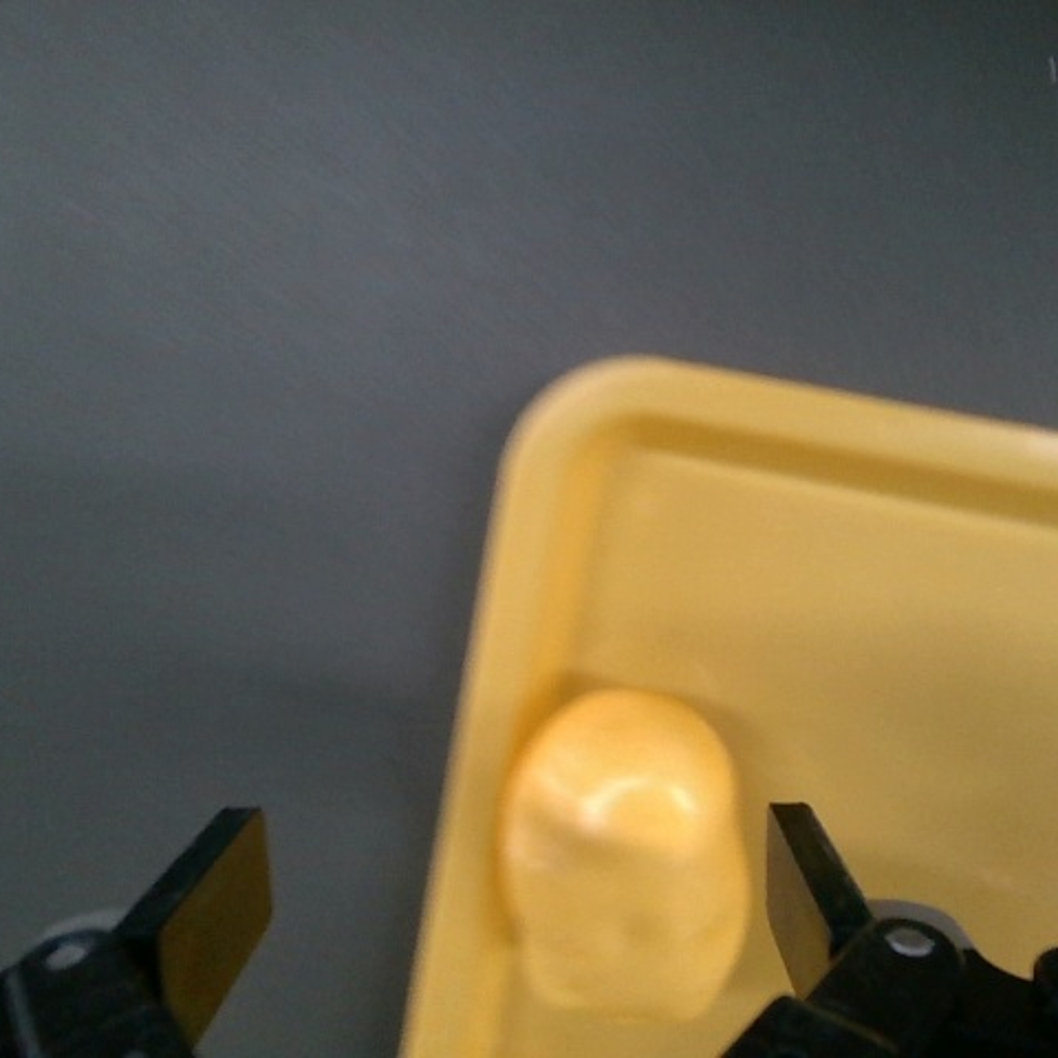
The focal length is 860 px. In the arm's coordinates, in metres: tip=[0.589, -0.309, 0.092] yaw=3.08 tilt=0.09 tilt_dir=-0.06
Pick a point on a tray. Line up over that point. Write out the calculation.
Tray: pixel (975, 638)
Spot straight below the gripper: (553, 759)
Gap right in the image ≈ 0.120 m
Gap up in the image ≈ 0.023 m
Image right, in the arm's axes = (cos(yaw), sin(yaw)) = (cos(3.08), sin(3.08)) = (-0.998, 0.062)
Image up, in the arm's axes = (-sin(yaw), cos(yaw)) = (-0.062, -0.998)
Move = gap right · image right + gap up · image up = 0.120 · (-0.998, 0.062) + 0.023 · (-0.062, -0.998) = (-0.121, -0.016) m
Target = tip + move = (0.589, -0.309) + (-0.121, -0.016) = (0.468, -0.325) m
Distance to move = √((-0.121)² + (-0.016)²) = 0.122 m
Already lined up (within 0.02 m)? 0.122 ≥ 0.02, so no
